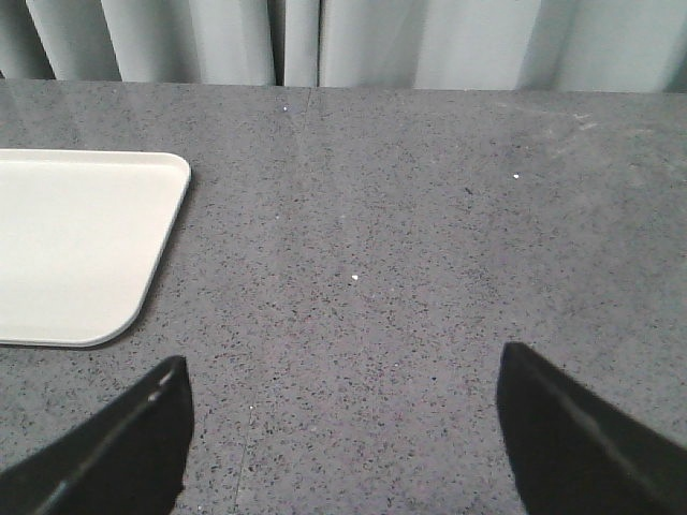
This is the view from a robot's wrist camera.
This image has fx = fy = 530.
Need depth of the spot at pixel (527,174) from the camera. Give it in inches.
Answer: Estimated at 20.4 inches.
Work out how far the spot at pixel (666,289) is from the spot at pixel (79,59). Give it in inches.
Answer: About 26.5 inches apart.
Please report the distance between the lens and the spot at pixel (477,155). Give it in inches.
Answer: Estimated at 21.3 inches.
